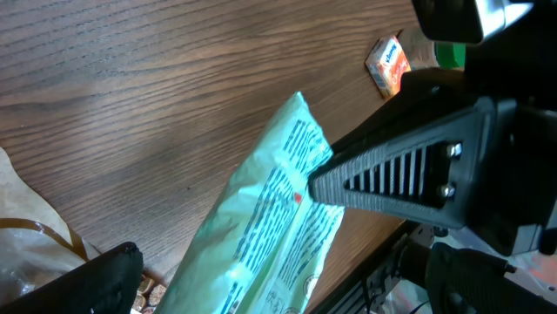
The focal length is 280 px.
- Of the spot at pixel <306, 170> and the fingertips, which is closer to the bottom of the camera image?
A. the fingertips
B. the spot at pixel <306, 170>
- A.
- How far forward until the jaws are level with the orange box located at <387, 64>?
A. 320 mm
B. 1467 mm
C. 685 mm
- A.
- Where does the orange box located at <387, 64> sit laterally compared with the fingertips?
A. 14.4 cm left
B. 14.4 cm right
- B.
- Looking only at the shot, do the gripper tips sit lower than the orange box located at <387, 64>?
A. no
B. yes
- B.
